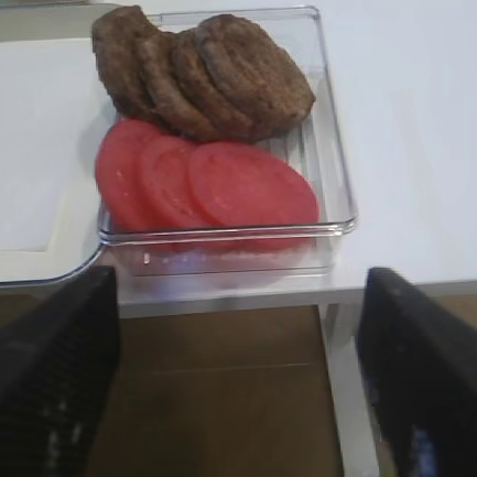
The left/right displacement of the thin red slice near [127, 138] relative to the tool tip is 6cm to the left.
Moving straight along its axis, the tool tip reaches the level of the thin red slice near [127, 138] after 18cm.
